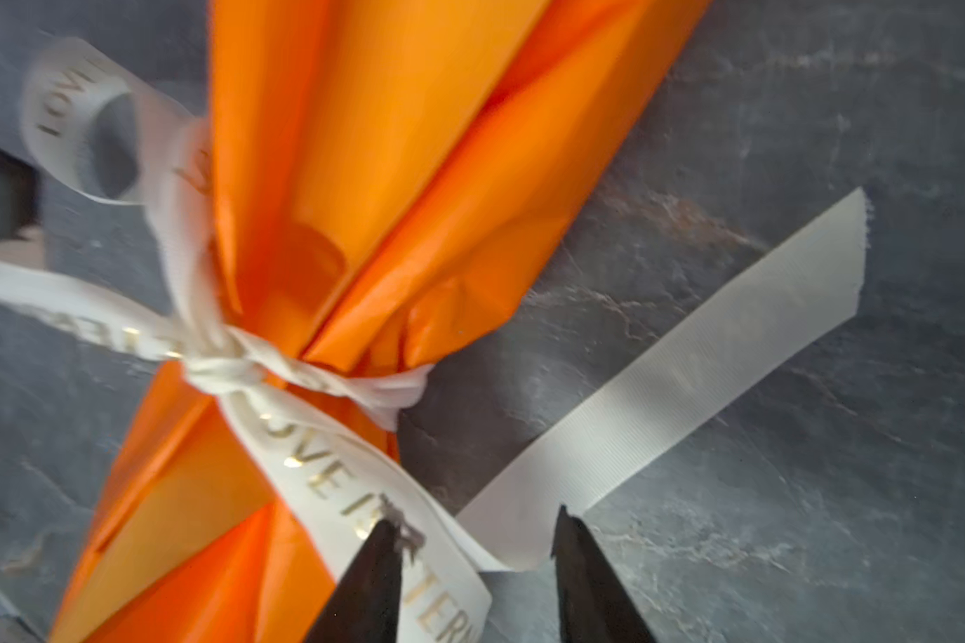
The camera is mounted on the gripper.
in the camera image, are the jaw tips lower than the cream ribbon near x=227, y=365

yes

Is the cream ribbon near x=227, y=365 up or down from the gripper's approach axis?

up

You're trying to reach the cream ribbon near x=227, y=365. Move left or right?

left

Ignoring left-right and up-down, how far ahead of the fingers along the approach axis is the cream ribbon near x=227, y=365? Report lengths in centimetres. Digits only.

2.6

